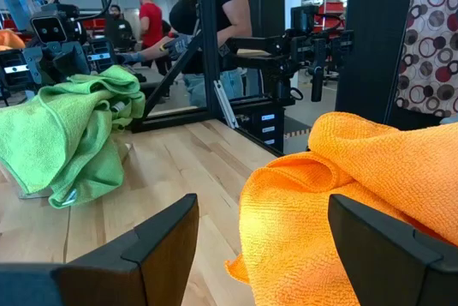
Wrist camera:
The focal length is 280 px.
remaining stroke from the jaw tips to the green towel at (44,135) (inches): 10.1
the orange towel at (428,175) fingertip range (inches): 3.8
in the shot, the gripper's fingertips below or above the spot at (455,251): above
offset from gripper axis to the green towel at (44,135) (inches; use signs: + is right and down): [-10.7, 1.7]
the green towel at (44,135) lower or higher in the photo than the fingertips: higher
